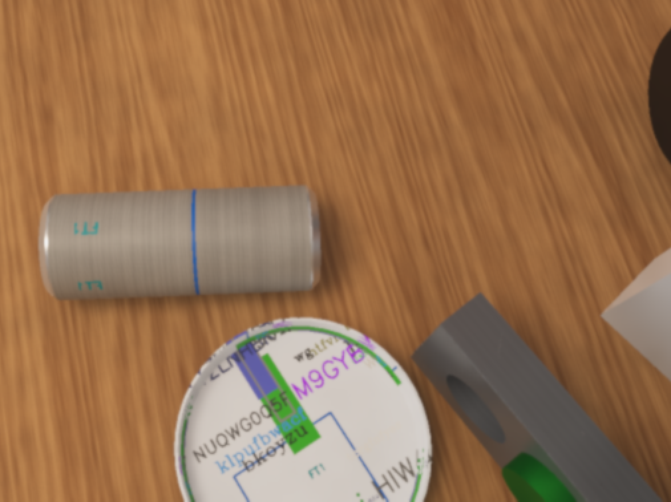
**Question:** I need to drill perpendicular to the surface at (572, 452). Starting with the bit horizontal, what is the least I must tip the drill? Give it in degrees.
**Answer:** 90°

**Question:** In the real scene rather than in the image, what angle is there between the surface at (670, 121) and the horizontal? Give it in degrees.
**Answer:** 90°

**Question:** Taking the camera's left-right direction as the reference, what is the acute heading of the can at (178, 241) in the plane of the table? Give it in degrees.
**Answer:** 4°

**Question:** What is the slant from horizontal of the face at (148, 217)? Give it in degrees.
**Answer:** 11°

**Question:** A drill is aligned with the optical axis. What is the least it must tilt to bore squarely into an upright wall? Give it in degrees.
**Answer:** 72°

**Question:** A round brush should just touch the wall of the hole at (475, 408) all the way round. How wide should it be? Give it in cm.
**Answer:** 3.8 centimeters

